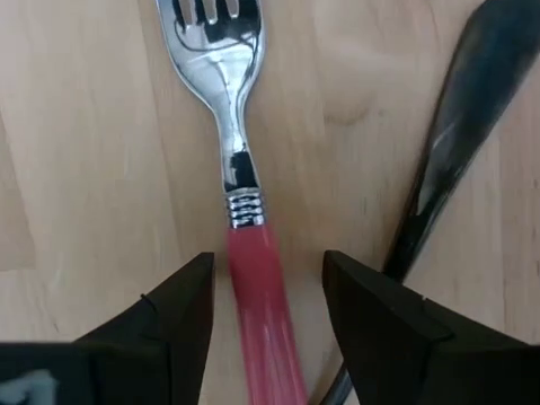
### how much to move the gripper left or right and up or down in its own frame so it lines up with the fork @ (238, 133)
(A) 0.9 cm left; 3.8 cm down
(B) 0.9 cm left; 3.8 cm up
B

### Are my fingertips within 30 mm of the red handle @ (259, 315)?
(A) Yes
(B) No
A

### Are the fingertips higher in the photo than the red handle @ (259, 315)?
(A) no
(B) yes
B

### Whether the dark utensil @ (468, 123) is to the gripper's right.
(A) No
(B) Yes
B

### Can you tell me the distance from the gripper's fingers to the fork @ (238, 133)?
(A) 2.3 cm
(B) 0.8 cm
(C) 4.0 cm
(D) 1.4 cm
C

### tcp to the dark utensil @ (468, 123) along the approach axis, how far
0.6 cm.

